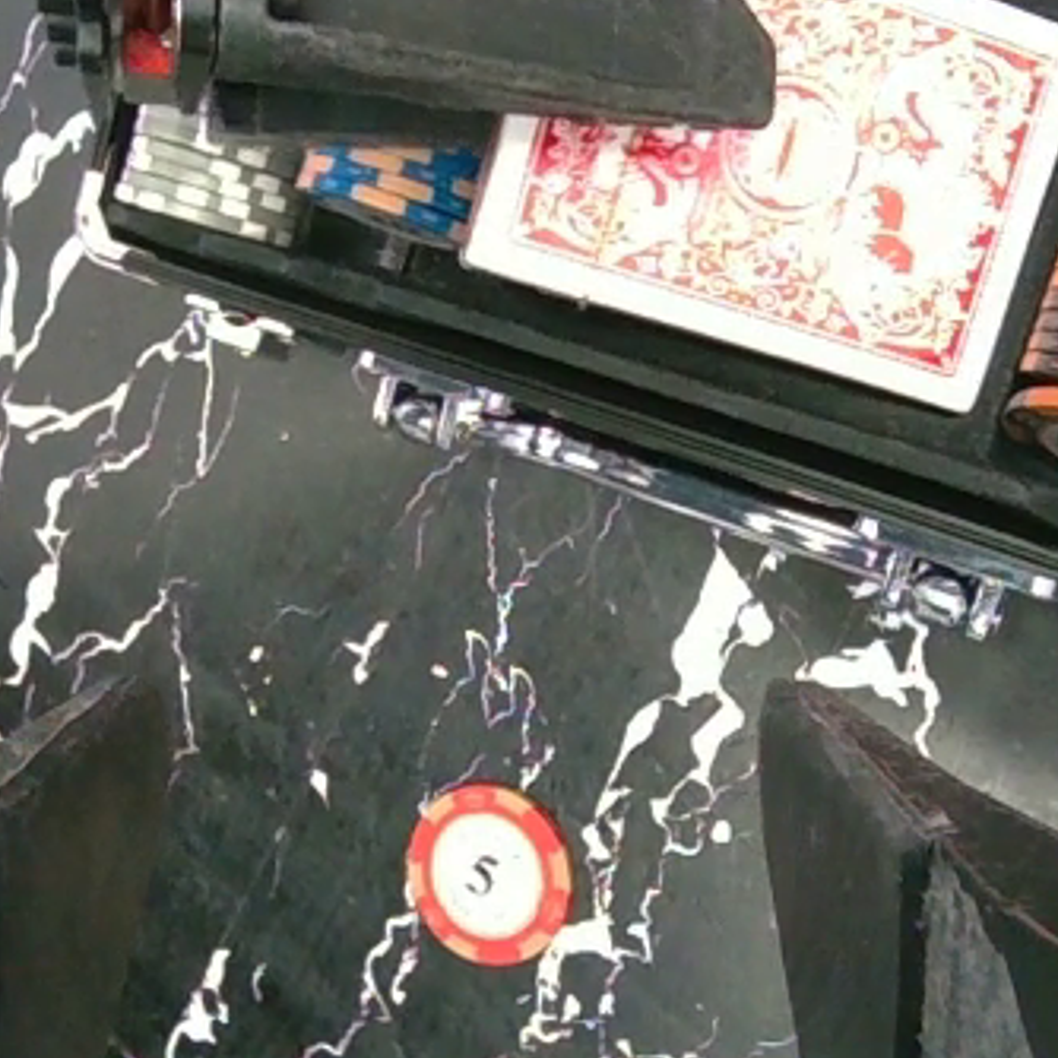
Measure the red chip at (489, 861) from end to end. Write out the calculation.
Real span ≈ 4.0 cm
Opposite edges: (489, 783), (489, 964)
Span in the image = 964 - 783 = 181 px
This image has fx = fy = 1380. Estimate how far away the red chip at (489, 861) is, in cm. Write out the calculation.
Distance = focal length · real span / span in the image = 1380 · 4.0 / 181 = 30.5 cm
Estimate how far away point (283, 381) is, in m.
0.33
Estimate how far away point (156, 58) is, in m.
0.18
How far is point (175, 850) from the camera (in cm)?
34.4
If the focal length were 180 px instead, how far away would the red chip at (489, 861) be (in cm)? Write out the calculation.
Distance = focal length · real span / span in the image = 180 · 4.0 / 181 = 4.0 cm
